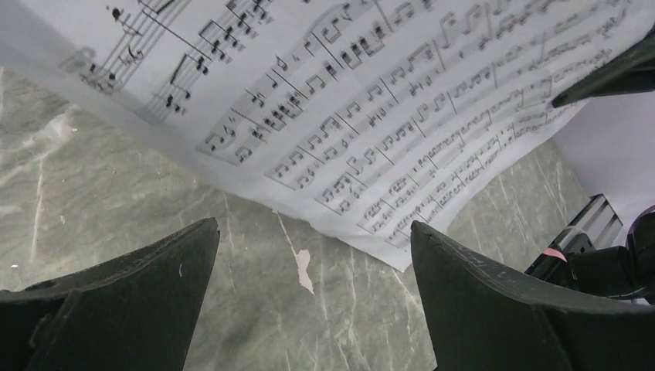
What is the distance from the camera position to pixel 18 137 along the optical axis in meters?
0.187

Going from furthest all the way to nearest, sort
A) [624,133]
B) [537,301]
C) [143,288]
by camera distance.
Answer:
[624,133]
[143,288]
[537,301]

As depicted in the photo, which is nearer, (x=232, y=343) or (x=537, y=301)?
(x=537, y=301)

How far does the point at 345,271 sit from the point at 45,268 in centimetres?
18.9

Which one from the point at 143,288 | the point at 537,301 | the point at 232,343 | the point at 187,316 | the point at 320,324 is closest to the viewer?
the point at 537,301

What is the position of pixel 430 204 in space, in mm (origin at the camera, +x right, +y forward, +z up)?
(78, 250, -13)

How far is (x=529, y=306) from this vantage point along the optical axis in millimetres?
62

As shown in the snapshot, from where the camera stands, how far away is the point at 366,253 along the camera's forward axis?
284 mm

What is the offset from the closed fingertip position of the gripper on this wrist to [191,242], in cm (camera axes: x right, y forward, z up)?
(-4.3, -2.9, -0.2)

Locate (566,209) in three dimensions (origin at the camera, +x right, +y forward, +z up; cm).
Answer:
(38.5, 53.0, -3.4)

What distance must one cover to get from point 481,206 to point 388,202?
0.228 metres

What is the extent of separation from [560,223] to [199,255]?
21.59 inches

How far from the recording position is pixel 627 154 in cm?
59.6

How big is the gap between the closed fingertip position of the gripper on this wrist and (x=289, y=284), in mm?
104

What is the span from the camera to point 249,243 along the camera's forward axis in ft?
0.768

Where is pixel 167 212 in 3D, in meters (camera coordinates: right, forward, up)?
(-0.102, 0.214, -0.016)

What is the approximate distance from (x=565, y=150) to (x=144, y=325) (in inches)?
29.81

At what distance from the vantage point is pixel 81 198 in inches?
7.55

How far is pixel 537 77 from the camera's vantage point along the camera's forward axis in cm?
18.4

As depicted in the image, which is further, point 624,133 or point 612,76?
point 624,133

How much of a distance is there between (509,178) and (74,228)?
0.491m

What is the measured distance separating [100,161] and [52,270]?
6.8 centimetres

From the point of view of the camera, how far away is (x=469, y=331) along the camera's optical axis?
88 mm

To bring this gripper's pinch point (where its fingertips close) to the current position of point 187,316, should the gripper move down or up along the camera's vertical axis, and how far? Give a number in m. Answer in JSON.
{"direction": "down", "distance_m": 0.028}

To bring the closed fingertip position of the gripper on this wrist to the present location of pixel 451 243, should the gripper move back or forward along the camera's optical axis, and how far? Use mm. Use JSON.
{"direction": "back", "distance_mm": 38}

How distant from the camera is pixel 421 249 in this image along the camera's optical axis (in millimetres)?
132

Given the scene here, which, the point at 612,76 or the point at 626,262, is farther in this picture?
the point at 626,262
